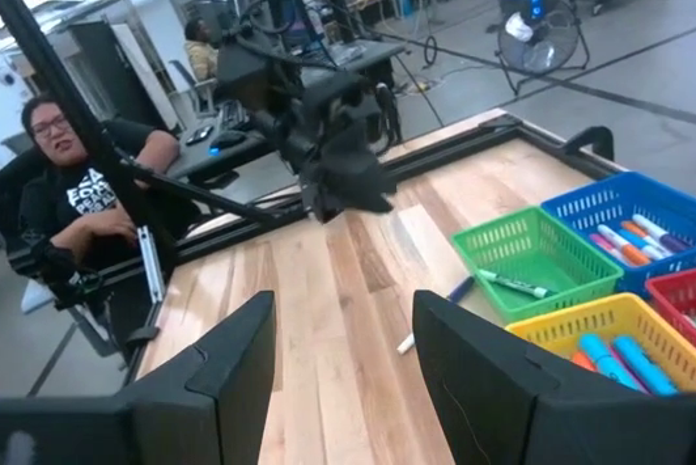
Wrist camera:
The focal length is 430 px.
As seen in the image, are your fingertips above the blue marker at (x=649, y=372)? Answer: Yes.
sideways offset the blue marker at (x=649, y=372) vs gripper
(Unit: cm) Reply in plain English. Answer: 26.1cm to the right.
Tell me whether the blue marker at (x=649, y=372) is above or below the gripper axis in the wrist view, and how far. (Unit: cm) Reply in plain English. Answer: Move 16.4cm down.
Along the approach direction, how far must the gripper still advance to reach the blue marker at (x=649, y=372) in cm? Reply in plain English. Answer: That'd be 17.3cm.
